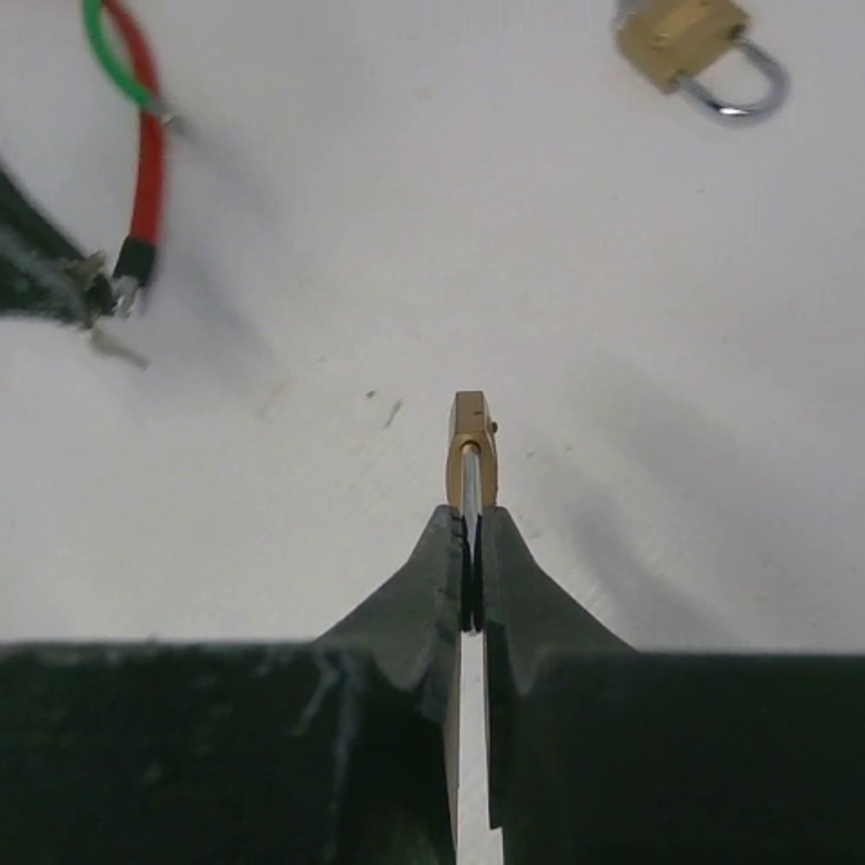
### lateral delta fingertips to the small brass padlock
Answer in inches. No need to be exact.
Right by 4 in

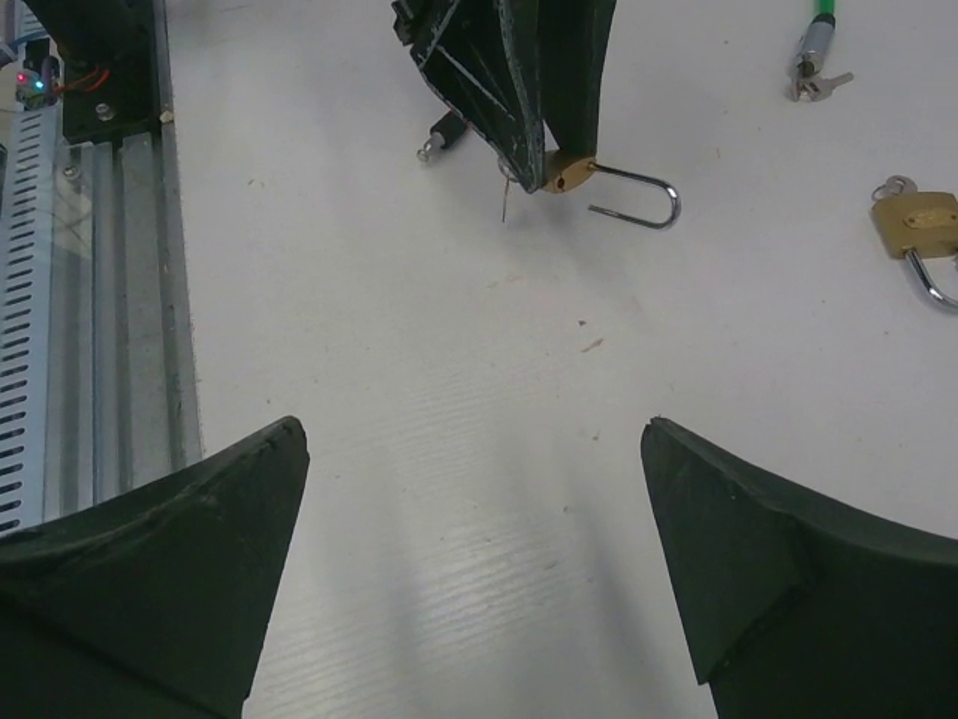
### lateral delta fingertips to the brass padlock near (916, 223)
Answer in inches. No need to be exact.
Right by 11 in

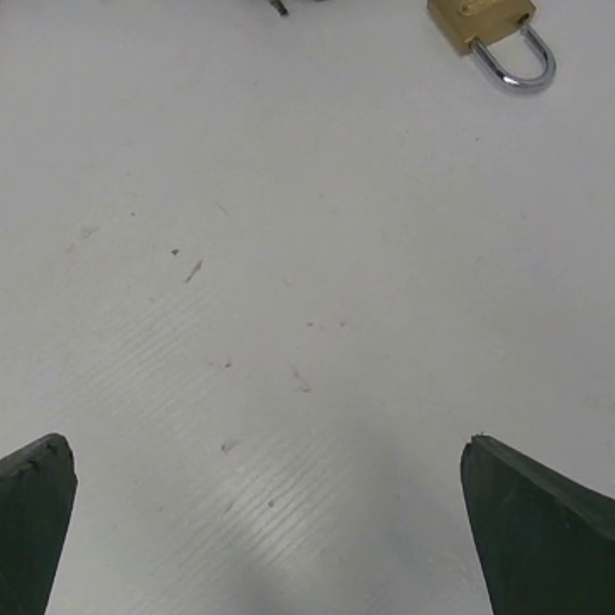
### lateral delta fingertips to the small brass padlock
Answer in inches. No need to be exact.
Right by 5 in

